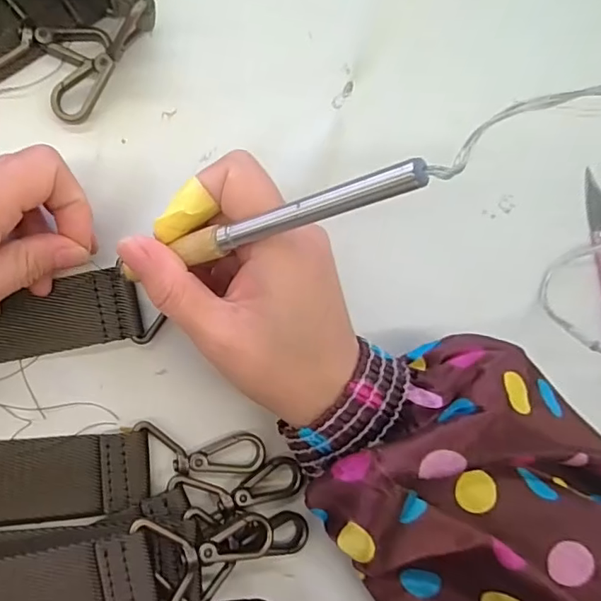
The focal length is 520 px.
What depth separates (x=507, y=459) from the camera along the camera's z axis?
0.214 m

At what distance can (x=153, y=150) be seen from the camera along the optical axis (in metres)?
0.258

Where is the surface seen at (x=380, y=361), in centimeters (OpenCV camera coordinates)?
(2.9, 2.6, 23.0)

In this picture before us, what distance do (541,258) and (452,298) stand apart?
54mm

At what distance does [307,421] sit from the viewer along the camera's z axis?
0.217 meters

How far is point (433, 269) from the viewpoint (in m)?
0.307

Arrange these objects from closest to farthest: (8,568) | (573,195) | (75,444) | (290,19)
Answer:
(8,568)
(75,444)
(290,19)
(573,195)

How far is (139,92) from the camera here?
0.848 feet

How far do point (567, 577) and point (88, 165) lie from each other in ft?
0.895

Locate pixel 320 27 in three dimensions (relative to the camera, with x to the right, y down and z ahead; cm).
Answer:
(0.6, -14.3, 29.6)

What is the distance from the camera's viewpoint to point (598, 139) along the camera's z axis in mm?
341

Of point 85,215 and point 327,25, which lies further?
point 327,25

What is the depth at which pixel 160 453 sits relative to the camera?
24.1 cm

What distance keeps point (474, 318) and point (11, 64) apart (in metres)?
0.270

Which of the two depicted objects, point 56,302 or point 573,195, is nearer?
point 56,302

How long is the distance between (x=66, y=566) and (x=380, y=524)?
0.124 meters

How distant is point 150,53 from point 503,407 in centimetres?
22.7

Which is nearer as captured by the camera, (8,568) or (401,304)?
(8,568)

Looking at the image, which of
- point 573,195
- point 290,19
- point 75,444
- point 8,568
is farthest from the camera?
point 573,195

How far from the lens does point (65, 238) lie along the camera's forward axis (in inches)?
8.11

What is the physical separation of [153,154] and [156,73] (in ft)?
0.136

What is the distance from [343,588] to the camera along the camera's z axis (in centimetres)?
25.9

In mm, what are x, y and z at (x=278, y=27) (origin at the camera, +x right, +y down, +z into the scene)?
(-16, -142, 288)
